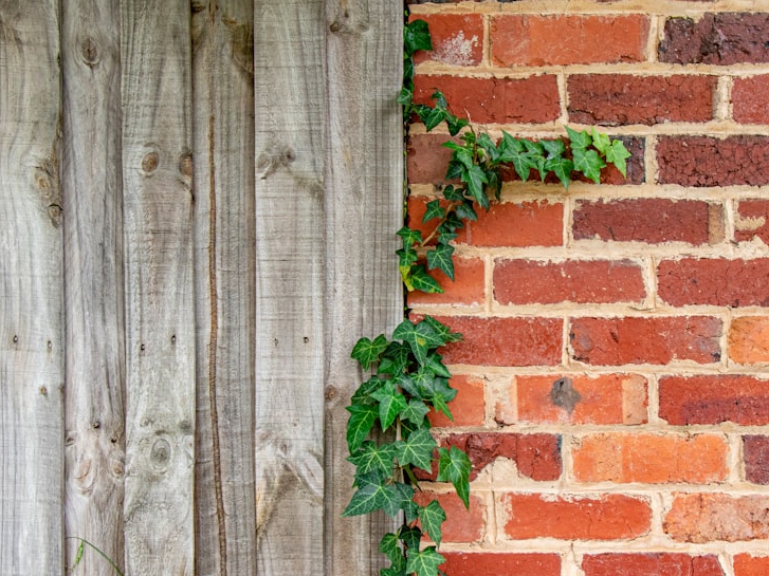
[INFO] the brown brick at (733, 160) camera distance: 135.6 centimeters
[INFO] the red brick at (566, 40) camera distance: 136.2 centimeters
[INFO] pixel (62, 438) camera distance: 145.4 centimeters
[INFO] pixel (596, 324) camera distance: 136.7 centimeters
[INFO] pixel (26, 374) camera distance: 144.7 centimeters
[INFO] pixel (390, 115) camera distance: 138.8 centimeters
